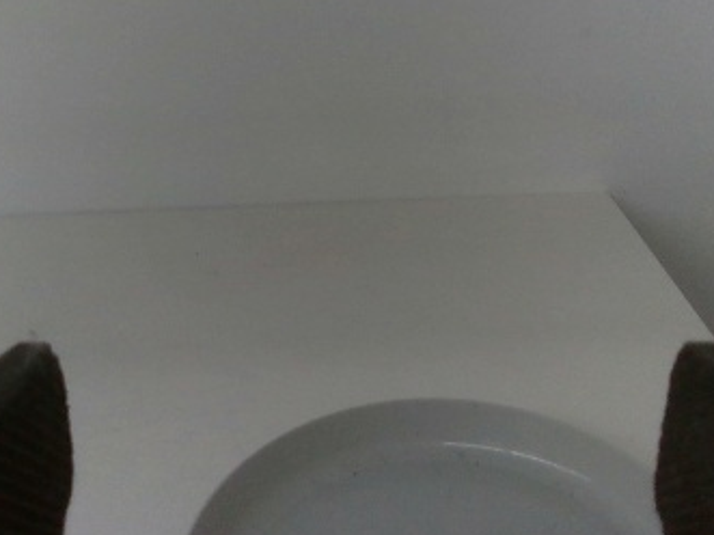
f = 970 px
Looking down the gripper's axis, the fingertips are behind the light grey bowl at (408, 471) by 9.1 in.
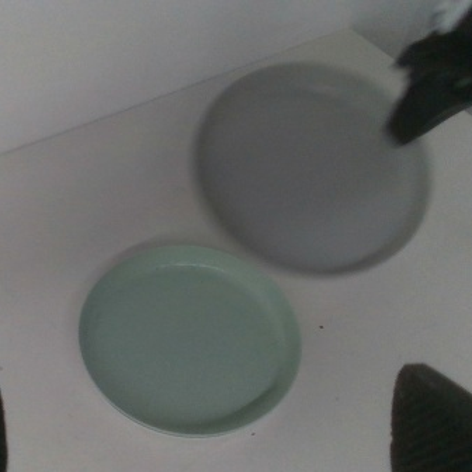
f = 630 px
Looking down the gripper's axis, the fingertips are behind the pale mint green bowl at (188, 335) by 14.8 in.
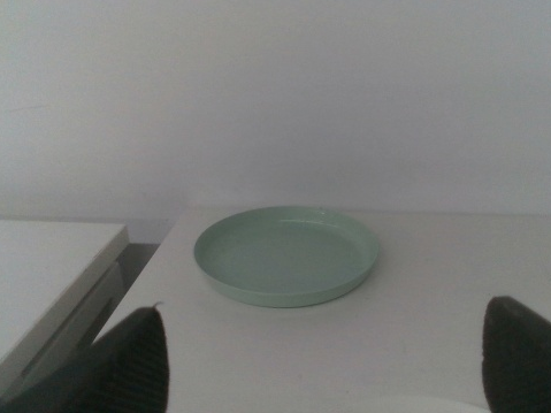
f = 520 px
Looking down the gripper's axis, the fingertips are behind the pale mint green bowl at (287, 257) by 15.2 in.
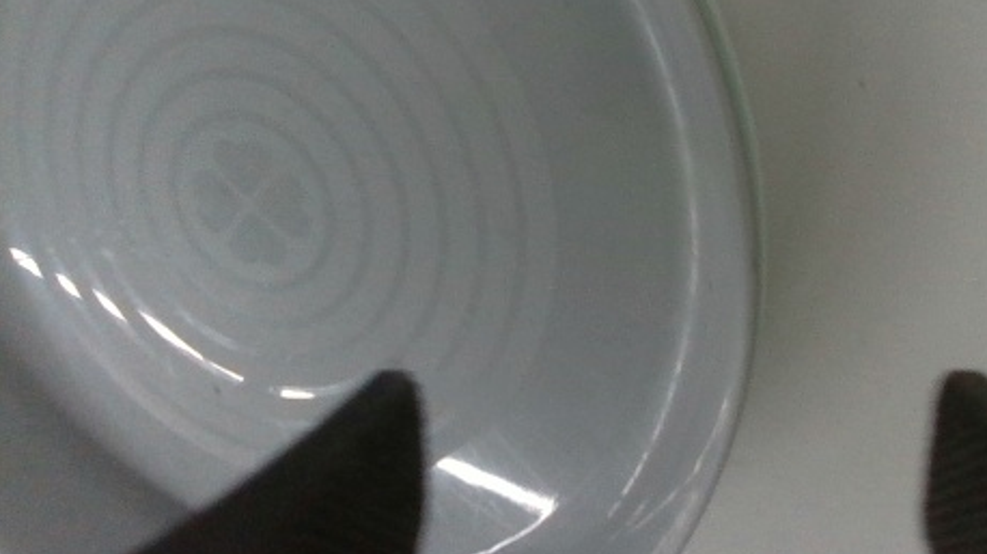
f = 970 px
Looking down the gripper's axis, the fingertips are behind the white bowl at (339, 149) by 2.5 in.
